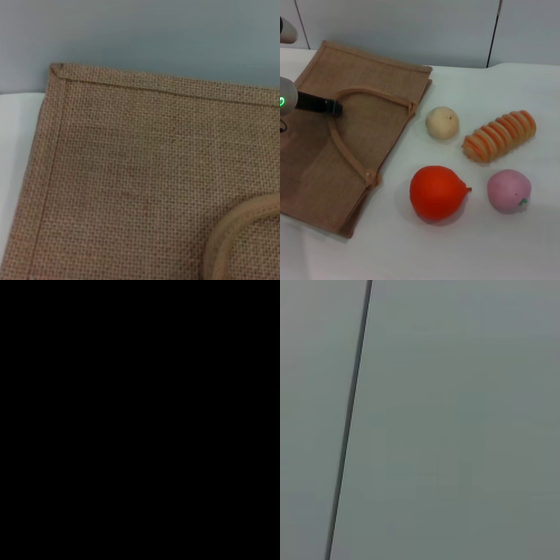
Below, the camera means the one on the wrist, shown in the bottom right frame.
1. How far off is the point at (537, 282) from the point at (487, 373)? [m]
It comes to 0.089m.
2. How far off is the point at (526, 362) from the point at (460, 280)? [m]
It comes to 0.095m.
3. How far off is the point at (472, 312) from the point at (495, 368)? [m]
It comes to 0.056m.
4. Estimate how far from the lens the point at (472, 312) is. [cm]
Depth: 56.6cm.
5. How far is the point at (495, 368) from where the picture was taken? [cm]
Close to 54.3cm.
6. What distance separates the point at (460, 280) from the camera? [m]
The point at (460, 280) sits about 0.579m away.
